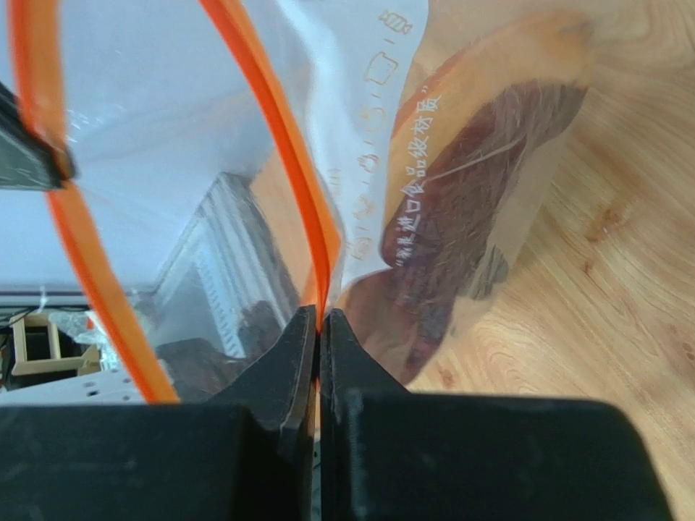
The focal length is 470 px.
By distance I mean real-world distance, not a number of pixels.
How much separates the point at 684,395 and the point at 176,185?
0.61 metres

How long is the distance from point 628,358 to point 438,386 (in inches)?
5.78

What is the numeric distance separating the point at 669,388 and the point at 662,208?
110 mm

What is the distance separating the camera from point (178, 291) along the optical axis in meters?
0.74

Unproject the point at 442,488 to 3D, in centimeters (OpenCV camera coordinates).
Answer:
(0.6, 1.5, 3.1)

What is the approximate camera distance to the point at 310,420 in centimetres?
7.6

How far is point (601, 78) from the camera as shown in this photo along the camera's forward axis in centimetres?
32.6

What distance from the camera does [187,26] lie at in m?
0.50

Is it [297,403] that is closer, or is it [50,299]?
[297,403]

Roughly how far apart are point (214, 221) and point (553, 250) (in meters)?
0.48

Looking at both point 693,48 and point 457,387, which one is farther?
point 457,387

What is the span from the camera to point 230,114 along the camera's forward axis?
0.60 m

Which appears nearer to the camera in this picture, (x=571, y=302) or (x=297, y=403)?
(x=297, y=403)

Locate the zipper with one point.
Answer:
(295, 174)

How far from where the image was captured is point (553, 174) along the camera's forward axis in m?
0.34

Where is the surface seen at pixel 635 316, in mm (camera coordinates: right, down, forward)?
(182, 36, 306)

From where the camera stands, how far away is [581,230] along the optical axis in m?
0.33

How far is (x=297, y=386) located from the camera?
83 mm
